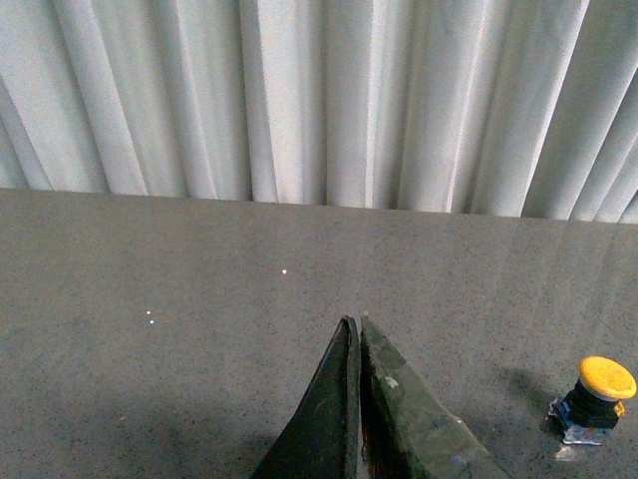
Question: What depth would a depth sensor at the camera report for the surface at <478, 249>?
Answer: 598 mm.

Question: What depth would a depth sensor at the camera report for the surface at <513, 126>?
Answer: 598 mm.

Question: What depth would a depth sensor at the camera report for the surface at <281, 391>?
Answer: 374 mm.

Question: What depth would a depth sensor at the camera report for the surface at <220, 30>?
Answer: 565 mm.

